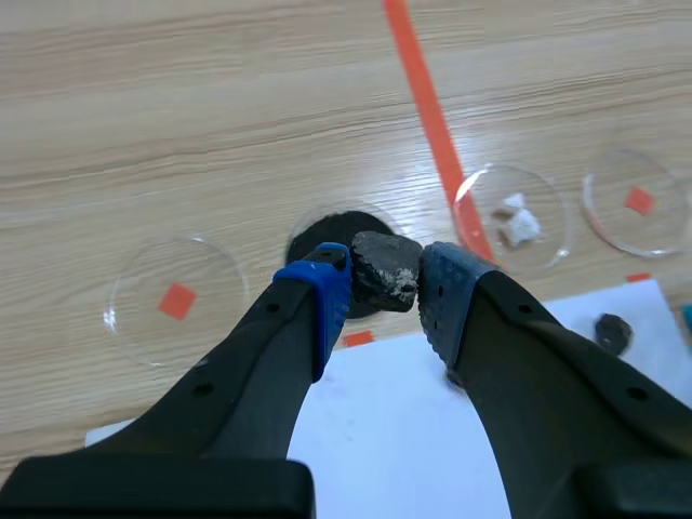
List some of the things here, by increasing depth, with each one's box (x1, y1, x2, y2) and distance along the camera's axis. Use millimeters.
white paper sheet: [289, 281, 692, 519], 271 mm
clear petri dish: [104, 235, 248, 368], 291 mm
white stone: [500, 209, 542, 248], 311 mm
black round disc: [285, 211, 394, 319], 314 mm
clear petri dish: [283, 200, 401, 319], 316 mm
white stone: [495, 192, 525, 216], 318 mm
clear petri dish: [456, 163, 572, 274], 336 mm
clear petri dish: [583, 148, 690, 258], 340 mm

